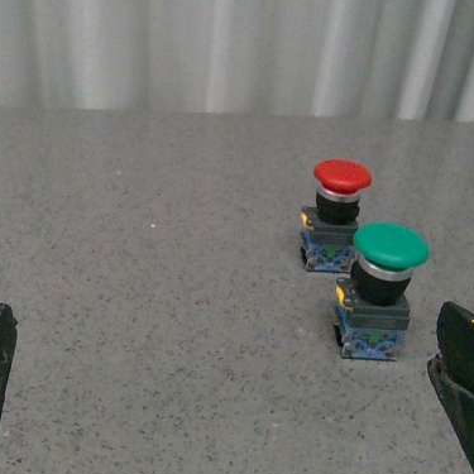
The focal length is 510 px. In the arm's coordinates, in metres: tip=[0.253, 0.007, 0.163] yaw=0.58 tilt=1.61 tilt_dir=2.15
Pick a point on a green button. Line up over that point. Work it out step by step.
Green button: at (382, 288)
Spot straight below the gripper: below the image
Error right in the image ≈ 0.107 m
Error up in the image ≈ 0.136 m
Image right, in the arm's axes = (cos(yaw), sin(yaw)) = (cos(0.58), sin(0.58)) = (0.836, 0.548)
Image up, in the arm's axes = (-sin(yaw), cos(yaw)) = (-0.548, 0.836)
Move = error right × image right + error up × image up = 0.107 × (0.836, 0.548) + 0.136 × (-0.548, 0.836) = (0.015, 0.172) m
Goal = tip + move = (0.253, 0.007) + (0.015, 0.172) = (0.268, 0.179) m
Distance to move = √(0.015² + 0.172²) = 0.173 m
Already lined up (within 0.02 m)? 0.173 ≥ 0.02, so no
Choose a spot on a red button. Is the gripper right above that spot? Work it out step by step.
Red button: at (338, 212)
Spot straight below the gripper: below the image
Error right in the image ≈ 0.109 m
Error up in the image ≈ 0.223 m
Image right, in the arm's axes = (cos(yaw), sin(yaw)) = (cos(0.58), sin(0.58)) = (0.836, 0.548)
Image up, in the arm's axes = (-sin(yaw), cos(yaw)) = (-0.548, 0.836)
Move = error right × image right + error up × image up = 0.109 × (0.836, 0.548) + 0.223 × (-0.548, 0.836) = (-0.031, 0.246) m
Goal = tip + move = (0.253, 0.007) + (-0.031, 0.246) = (0.222, 0.253) m
Distance to move = √((-0.031)² + 0.246²) = 0.248 m
Lined up (within 0.02 m)? 0.248 ≥ 0.02, so no
